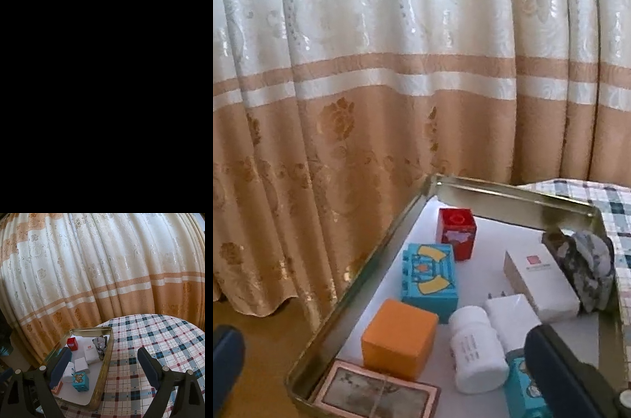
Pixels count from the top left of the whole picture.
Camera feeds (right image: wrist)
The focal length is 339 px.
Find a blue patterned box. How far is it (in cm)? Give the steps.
Pixel: (428, 277)
Opposite edges: (401, 283), (457, 283)
Size in the image = 457 - 401 = 56 px
Physical size ~ 4.3 cm
Depth = focal length * physical size / size in the image = 339 * 4.3 / 56 = 26.0 cm
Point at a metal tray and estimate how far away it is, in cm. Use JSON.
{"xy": [509, 190], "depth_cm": 34.7}
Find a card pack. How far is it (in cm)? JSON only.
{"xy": [375, 396], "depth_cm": 18.6}
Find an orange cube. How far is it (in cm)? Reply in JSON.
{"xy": [401, 338], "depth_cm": 19.9}
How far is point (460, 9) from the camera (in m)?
0.461
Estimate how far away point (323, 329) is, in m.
0.205
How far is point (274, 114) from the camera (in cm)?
63.0
